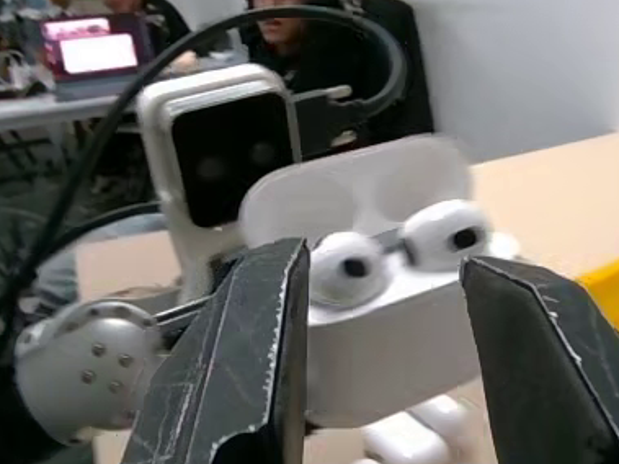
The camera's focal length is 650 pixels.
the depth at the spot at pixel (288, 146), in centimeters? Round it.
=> Roughly 21 cm from the viewpoint.
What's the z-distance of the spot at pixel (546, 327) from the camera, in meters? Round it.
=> Looks like 0.07 m.
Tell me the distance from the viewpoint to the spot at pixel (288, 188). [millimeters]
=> Depth: 166 mm.
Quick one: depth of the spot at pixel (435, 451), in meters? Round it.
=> I'd estimate 0.34 m.
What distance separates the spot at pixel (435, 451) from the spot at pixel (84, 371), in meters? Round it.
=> Around 0.19 m.
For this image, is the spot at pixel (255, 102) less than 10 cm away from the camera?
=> No
